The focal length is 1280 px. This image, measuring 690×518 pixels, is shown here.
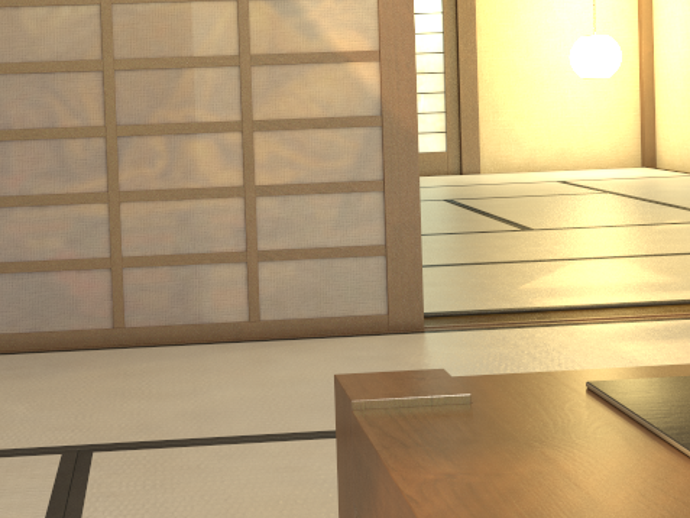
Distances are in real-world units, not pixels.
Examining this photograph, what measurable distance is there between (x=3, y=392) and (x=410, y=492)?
2068 millimetres

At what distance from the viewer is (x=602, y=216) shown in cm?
647

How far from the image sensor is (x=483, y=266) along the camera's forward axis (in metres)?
4.82

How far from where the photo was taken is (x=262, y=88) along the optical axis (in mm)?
3497

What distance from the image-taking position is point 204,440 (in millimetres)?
2545

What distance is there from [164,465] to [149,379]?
2.35ft

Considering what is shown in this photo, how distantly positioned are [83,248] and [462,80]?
21.3ft

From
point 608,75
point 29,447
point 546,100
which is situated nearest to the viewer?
point 29,447

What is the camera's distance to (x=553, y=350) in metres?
3.31

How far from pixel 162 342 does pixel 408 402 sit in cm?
222

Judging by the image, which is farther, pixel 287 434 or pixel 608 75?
pixel 608 75

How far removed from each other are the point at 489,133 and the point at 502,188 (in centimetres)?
155

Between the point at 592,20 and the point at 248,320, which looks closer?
the point at 248,320

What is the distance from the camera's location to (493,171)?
9804mm

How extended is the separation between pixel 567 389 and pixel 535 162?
8.52 metres

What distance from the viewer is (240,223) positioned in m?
3.54

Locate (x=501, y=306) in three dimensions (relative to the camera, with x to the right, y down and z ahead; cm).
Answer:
(47, 14, 398)

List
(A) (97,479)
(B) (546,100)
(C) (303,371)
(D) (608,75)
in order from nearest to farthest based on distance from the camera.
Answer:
(A) (97,479), (C) (303,371), (D) (608,75), (B) (546,100)

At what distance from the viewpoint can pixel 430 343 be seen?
3437mm

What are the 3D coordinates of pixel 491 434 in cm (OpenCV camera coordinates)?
(14, 17, 128)

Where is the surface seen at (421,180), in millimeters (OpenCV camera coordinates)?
(549, -569, 9263)

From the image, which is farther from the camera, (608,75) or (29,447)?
(608,75)

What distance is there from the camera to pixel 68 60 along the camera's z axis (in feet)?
11.2
